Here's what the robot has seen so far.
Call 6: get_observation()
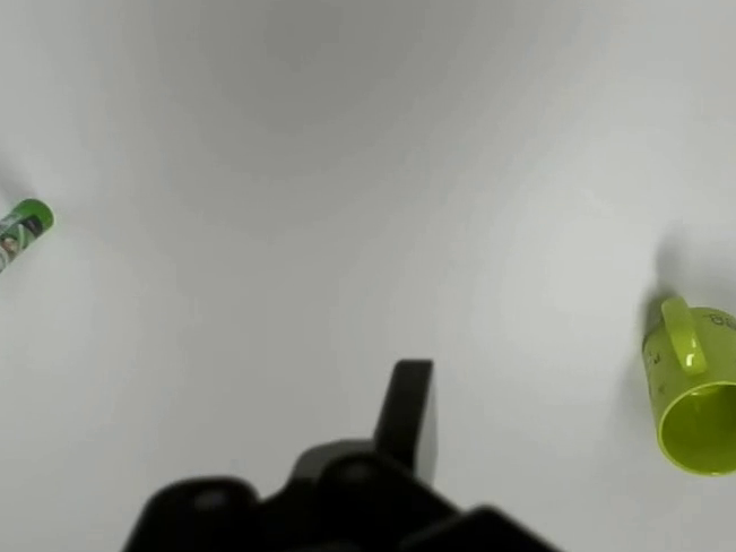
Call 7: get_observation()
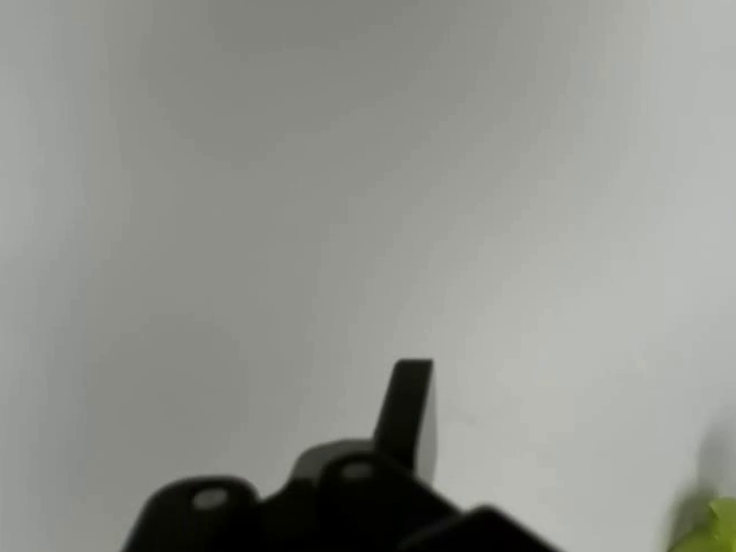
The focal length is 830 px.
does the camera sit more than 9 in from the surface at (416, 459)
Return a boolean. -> false
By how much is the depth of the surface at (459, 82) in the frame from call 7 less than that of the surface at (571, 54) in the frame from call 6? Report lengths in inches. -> 3.5
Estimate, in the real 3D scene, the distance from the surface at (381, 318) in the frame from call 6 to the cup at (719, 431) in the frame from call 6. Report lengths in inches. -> 10.8
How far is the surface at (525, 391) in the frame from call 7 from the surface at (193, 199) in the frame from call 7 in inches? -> 8.4
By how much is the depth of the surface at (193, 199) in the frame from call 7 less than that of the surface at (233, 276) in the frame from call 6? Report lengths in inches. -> 7.4
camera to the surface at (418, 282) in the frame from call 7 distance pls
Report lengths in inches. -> 18.4
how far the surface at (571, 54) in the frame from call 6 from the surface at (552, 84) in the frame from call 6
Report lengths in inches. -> 0.9
